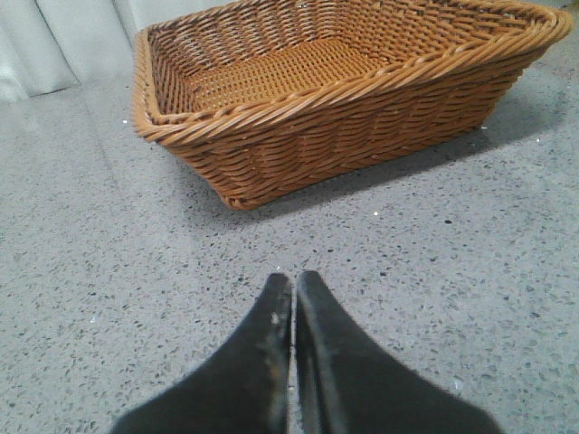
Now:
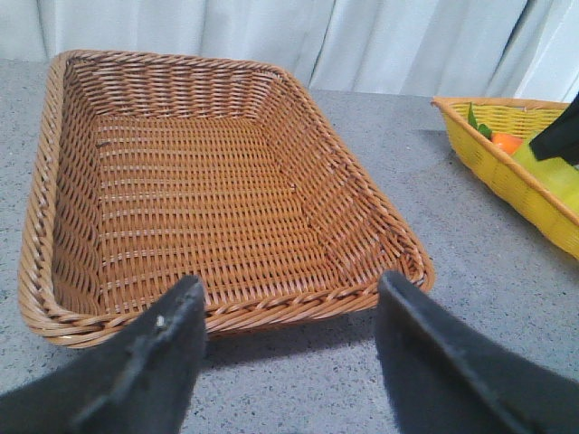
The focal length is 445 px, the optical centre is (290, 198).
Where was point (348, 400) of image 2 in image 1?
[512, 183]
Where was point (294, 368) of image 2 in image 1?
[436, 176]
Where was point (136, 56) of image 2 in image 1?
[204, 12]
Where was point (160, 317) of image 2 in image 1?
on the gripper
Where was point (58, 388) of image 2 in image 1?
on the gripper
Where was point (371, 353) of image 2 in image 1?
[527, 147]
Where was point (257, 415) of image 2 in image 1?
[405, 214]
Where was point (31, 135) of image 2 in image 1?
hidden
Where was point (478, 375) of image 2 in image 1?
on the gripper
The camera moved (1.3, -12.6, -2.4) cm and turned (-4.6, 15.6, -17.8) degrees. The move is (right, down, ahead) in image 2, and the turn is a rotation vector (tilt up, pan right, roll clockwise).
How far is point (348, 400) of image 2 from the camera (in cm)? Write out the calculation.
Match in image 1: (512, 183)
Lens distortion: small
Corrected for the turn = (512, 183) rotated by (4.6, -15.6, 17.8) degrees = (377, 195)
Parallax in y = 195 - 400 = -205 px
Pixels from centre = 195 - 198 = -3 px
Depth = (focal length * move down - pixels from centre * move ahead) / parallax = (445 * (-12.6) - (-3) * (-2.4)) / (-205) = (-5607 - 7.2) / (-205) = -5614.2 / (-205) = 27.4 cm
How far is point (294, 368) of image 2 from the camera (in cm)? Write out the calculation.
Match in image 1: (436, 176)
Lens distortion: small
Corrected for the turn = (436, 176) rotated by (4.6, -15.6, 17.8) degrees = (317, 168)
Parallax in y = 168 - 368 = -200 px
Pixels from centre = 168 - 198 = -30 px
Depth = (focal length * move down - pixels from centre * move ahead) / parallax = (445 * (-12.6) - (-30) * (-2.4)) / (-200) = (-5607 - 72) / (-200) = -5679 / (-200) = 28.4 cm
